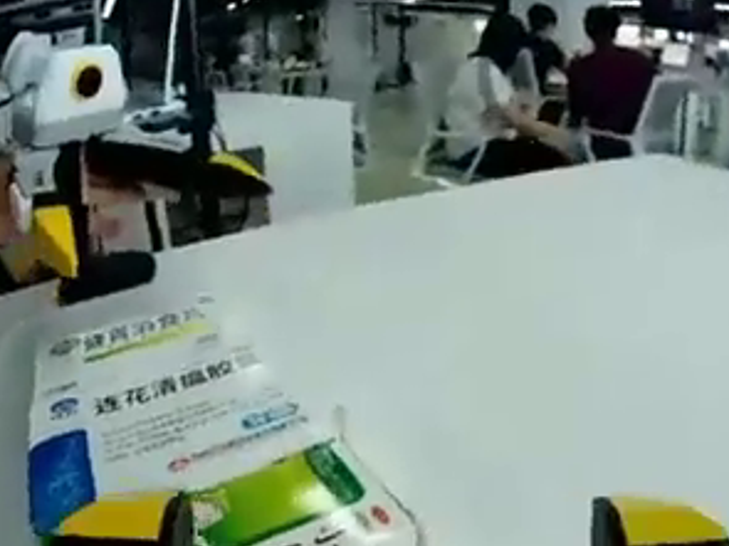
So how far is the point at (552, 223) from the point at (310, 285)?
A: 30.1 centimeters
B: 2.9 centimeters
C: 6.3 centimeters
D: 13.8 centimeters
=> A: 30.1 centimeters
the point at (727, 381) vs the point at (260, 537), which is further away
A: the point at (260, 537)
B: the point at (727, 381)
=> B: the point at (727, 381)
I want to know how far the point at (621, 248) is from the camera.
A: 88.7 centimeters
B: 50.6 centimeters
=> B: 50.6 centimeters
Measure the straight-line distance from the point at (628, 164) to the point at (621, 248).
A: 13.4 centimeters
B: 25.1 centimeters
C: 89.1 centimeters
D: 47.3 centimeters
=> D: 47.3 centimeters
Along the viewing direction, how far away is the point at (310, 285)?
A: 46.3 centimeters
B: 65.0 centimeters
=> A: 46.3 centimeters
what is distance of the point at (552, 223) to the camera
A: 16.7 centimeters
B: 31.2 centimeters
C: 58.4 centimeters
D: 109.4 centimeters
=> C: 58.4 centimeters
What is the depth value of the point at (366, 510)?
A: 62.0 centimeters
B: 16.1 centimeters
C: 25.2 centimeters
D: 39.5 centimeters
=> B: 16.1 centimeters
